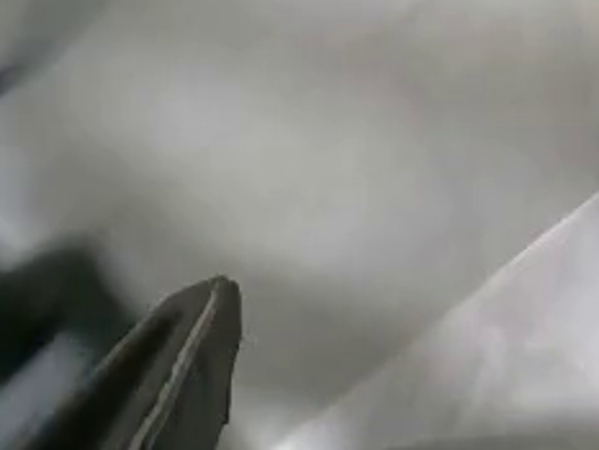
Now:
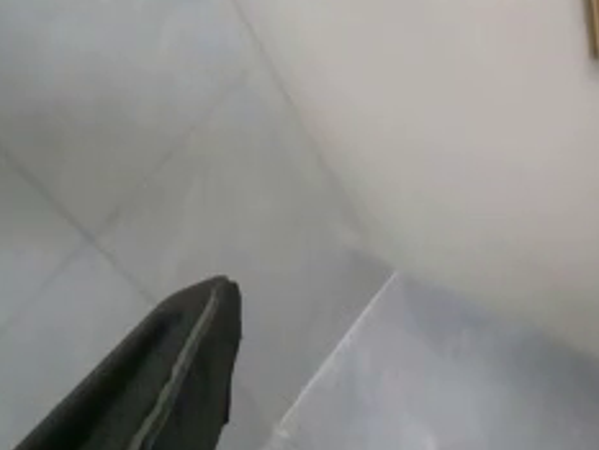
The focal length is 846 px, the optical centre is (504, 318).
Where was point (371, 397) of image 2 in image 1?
[588, 270]
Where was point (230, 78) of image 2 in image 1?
out of view
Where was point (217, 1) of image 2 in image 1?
out of view
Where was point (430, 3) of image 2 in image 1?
out of view
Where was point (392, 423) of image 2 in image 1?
out of view
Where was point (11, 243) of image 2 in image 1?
[321, 16]
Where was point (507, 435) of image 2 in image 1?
out of view
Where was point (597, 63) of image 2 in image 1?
out of view
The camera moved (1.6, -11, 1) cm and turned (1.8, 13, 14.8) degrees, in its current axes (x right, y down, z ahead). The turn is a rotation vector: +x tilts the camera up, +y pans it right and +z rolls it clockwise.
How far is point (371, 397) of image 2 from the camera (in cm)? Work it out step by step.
Same point in image 1: (588, 270)
Lens distortion: small
With the camera's turn undone = (588, 270) rotated by (-1.8, -13, -14.8) degrees = (386, 301)
Parallax in y = 301 - 397 = -96 px
Pixels from centre = 301 - 318 = -17 px
Depth = (focal length * move down - pixels from centre * move ahead) / parallax = (846 * (-11) - (-17) * 1) / (-96) = (-9306 - (-17)) / (-96) = -9289 / (-96) = 96.8 cm
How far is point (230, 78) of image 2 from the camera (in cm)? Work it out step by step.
Same point in image 1: out of view, so can't triangulate
Depth by eye ~ 76.1 cm
